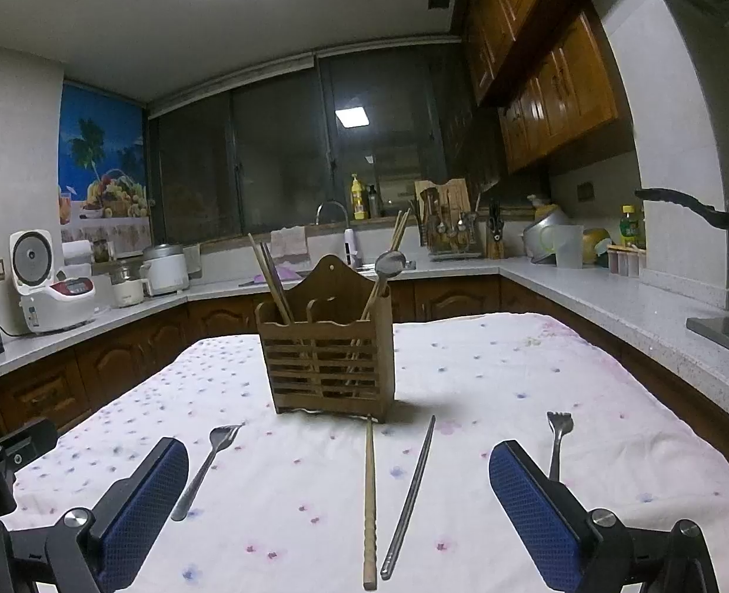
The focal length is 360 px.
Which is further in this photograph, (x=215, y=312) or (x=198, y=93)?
(x=198, y=93)

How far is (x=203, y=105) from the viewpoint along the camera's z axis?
2.188m

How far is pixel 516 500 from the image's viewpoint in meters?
0.083

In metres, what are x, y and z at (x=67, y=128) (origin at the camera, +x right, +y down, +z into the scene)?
(-1.699, -1.071, 1.432)

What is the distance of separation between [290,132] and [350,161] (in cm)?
45.5

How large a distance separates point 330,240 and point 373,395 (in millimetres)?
1711

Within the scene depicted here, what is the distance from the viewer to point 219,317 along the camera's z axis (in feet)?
5.277

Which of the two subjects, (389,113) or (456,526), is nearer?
(456,526)

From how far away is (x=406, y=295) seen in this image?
4.867ft

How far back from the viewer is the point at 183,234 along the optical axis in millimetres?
2324

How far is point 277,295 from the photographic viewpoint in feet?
1.490

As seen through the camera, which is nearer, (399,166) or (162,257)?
(162,257)

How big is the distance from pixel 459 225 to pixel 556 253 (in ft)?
2.012

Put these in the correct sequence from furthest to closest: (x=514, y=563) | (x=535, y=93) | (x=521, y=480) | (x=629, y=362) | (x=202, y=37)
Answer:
(x=202, y=37)
(x=535, y=93)
(x=629, y=362)
(x=514, y=563)
(x=521, y=480)

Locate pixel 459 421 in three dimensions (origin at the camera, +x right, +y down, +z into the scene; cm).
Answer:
(10.6, 13.3, 37.0)

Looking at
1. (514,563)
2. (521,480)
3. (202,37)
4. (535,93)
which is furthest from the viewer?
(202,37)

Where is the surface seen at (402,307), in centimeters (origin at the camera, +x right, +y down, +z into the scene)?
(15.8, 4.5, 149.2)

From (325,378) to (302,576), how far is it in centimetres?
24.0

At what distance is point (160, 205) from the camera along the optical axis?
2.314 meters

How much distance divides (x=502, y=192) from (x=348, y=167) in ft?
3.072

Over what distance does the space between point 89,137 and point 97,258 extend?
826 millimetres

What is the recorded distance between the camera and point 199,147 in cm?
224.0

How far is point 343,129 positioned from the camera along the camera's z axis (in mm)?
2116
